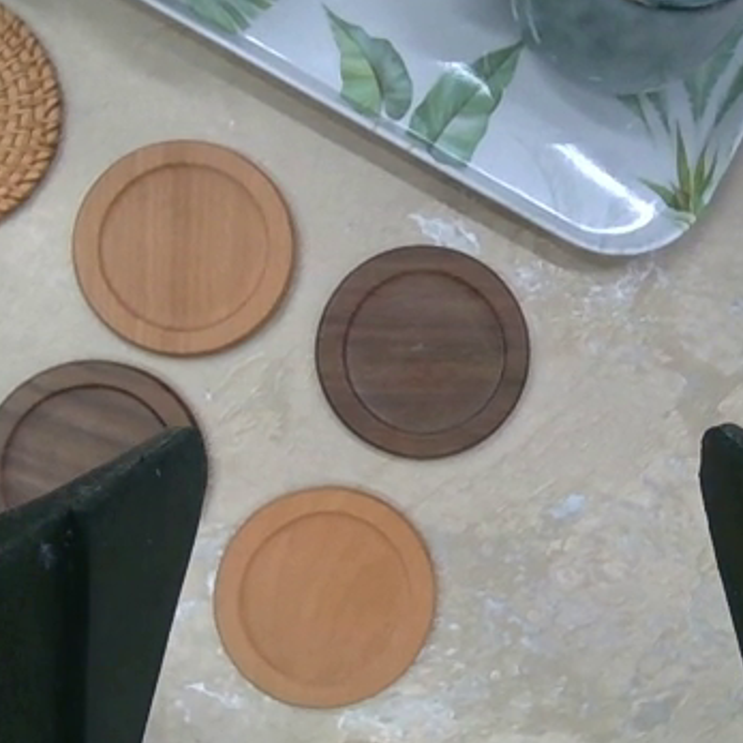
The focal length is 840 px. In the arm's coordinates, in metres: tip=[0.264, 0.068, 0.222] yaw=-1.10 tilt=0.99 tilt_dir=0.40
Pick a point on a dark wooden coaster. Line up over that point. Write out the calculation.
Dark wooden coaster: at (422, 350)
Spot straight below the gripper: (404, 432)
Offset right in the image ≈ 0.007 m
Offset up in the image ≈ 0.034 m
Image right, in the arm's axes = (cos(yaw), sin(yaw)) = (cos(-1.10), sin(-1.10)) = (0.454, -0.891)
Image up, in the arm's axes = (-sin(yaw), cos(yaw)) = (0.891, 0.454)
Move = offset right × image right + offset up × image up = 0.007 × (0.454, -0.891) + 0.034 × (0.891, 0.454) = (0.033, 0.009) m
Target = tip + move = (0.264, 0.068) + (0.033, 0.009) = (0.297, 0.077) m
Length of the move = √(0.033² + 0.009²) = 0.034 m
Lined up to begin with (within 0.02 m)? 0.034 ≥ 0.02, so no
